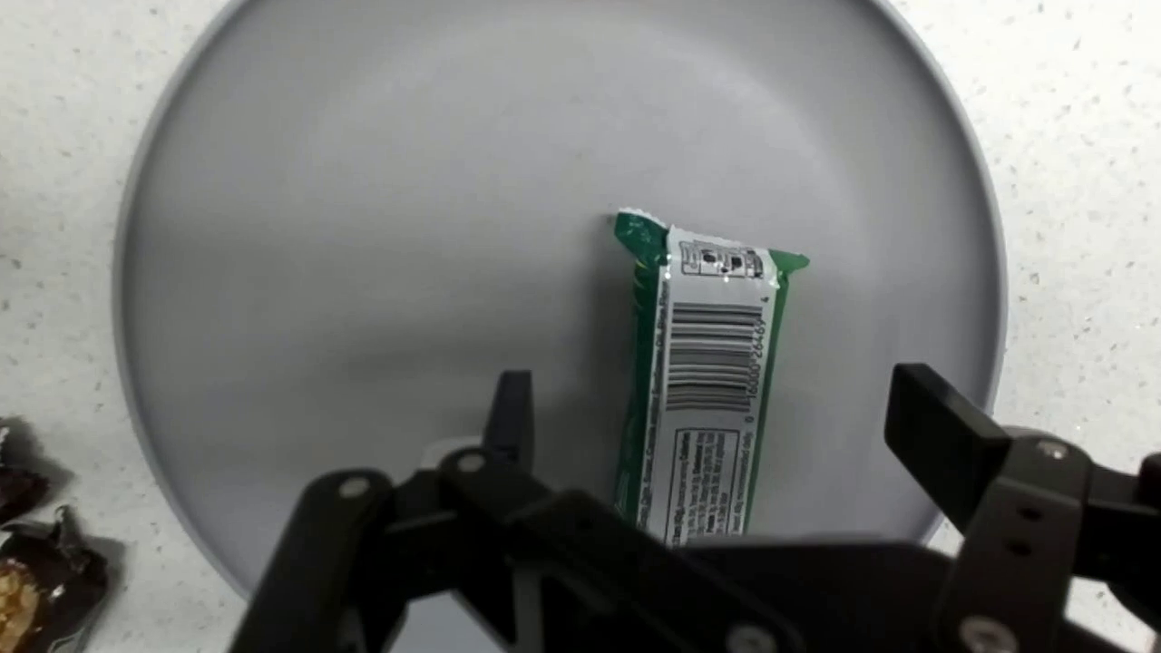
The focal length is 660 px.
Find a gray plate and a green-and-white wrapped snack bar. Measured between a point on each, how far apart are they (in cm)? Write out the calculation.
Gray plate: pixel (363, 180), depth ≈ 19.9 cm
Green-and-white wrapped snack bar: pixel (711, 363), depth ≈ 18.7 cm
Gap across the image ≈ 11.6 cm
Depth gap = 19.9 − 18.7 = 1.2 cm
Distance = √(gap across the image² + depth gap²) = √(11.6² + 1.2²) = 11.7 cm
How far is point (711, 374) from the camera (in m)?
0.188
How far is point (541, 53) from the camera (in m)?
0.191
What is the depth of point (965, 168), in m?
0.190
